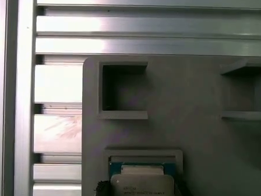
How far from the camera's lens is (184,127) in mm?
179

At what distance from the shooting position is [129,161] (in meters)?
0.16

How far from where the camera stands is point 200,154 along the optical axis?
0.18m

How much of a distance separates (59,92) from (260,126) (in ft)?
0.53

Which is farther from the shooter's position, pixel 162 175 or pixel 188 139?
pixel 188 139

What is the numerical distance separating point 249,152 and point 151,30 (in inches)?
4.86

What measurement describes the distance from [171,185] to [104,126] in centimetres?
6.5

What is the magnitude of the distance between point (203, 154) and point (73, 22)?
14.8cm

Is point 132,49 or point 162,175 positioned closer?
point 162,175

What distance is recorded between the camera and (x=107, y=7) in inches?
7.43

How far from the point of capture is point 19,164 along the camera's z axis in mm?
183

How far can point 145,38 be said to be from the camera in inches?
7.41

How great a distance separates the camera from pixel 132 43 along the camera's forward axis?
188 mm

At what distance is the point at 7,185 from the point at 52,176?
3.7cm

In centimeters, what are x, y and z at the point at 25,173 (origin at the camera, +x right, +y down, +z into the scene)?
(-8.4, 6.1, 18.3)

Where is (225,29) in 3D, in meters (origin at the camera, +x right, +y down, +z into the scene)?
(0.078, -0.056, 0.189)

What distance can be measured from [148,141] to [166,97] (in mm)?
37

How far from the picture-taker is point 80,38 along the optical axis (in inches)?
7.38

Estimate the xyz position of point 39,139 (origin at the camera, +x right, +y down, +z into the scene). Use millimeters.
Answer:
(-73, 33, 184)

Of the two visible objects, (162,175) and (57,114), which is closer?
(162,175)

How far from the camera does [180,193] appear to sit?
13.4 cm
